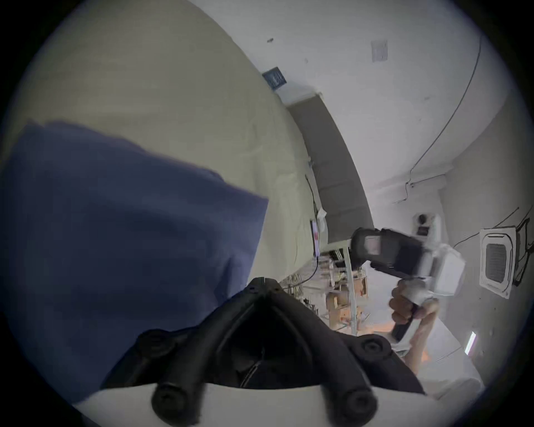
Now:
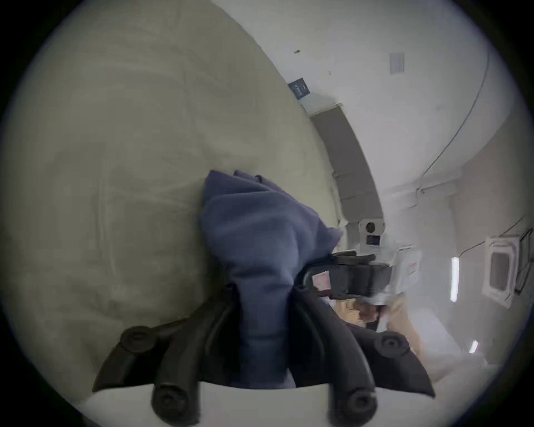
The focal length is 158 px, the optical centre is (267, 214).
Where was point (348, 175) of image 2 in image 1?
[327, 164]
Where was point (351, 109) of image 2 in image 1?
[332, 98]
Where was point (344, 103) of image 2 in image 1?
[323, 92]
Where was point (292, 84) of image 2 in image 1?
[267, 74]
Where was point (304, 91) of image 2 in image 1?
[281, 81]
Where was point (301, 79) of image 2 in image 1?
[276, 68]
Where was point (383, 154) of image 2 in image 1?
[369, 147]
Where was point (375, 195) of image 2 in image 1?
[357, 183]
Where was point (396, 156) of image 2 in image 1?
[383, 149]
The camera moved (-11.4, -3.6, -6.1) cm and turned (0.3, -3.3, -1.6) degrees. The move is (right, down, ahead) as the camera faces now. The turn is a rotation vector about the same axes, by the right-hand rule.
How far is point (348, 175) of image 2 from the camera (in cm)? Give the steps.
In image 1: (327, 164)
Lens distortion: too large to triangulate
Depth by eye: about 95.7 cm
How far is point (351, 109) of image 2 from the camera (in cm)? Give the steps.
In image 1: (332, 98)
Lens distortion: too large to triangulate
Depth by eye: about 114.6 cm
